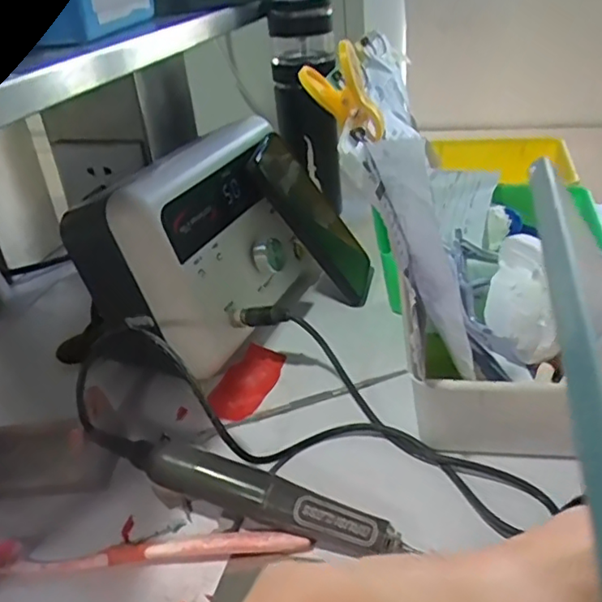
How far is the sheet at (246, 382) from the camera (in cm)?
46.1
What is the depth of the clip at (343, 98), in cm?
34.4
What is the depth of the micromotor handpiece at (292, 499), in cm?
34.1
